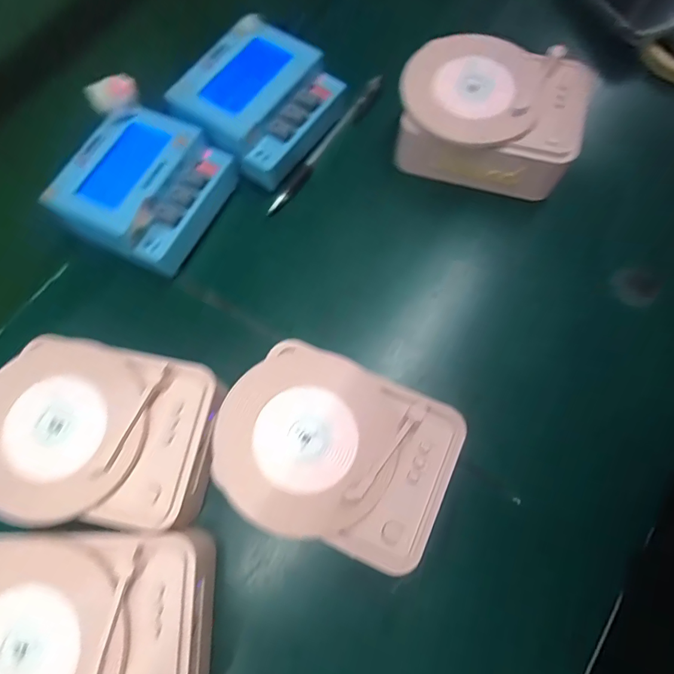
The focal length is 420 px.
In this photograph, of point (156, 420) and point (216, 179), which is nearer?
point (156, 420)

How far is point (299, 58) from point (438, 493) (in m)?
0.330

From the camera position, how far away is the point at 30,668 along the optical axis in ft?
0.631

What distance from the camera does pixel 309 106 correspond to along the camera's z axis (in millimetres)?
343

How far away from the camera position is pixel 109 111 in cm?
30.9

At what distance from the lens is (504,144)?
1.025ft

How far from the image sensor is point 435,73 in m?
0.326

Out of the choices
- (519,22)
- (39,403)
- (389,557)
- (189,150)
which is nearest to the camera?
(389,557)

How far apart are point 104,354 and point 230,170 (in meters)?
0.169

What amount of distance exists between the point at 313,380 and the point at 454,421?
8.5cm

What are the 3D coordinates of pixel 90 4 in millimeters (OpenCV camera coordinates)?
(-260, -345, 457)

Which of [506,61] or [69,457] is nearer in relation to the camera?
[69,457]

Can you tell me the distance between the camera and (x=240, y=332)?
31.3 cm

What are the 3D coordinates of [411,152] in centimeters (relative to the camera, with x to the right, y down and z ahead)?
(5.5, -13.8, 33.4)

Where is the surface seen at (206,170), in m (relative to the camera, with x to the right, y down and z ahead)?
(-0.099, -0.123, 0.322)

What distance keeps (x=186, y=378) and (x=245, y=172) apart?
0.176 meters

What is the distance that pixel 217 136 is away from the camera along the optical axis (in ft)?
1.061

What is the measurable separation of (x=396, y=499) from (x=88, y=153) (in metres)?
0.319

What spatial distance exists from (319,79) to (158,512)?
1.093 feet

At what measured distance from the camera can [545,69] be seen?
0.328 m

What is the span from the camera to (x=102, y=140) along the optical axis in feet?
1.031

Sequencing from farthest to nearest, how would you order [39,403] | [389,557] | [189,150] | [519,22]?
[519,22] → [189,150] → [39,403] → [389,557]

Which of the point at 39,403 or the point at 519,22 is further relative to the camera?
the point at 519,22
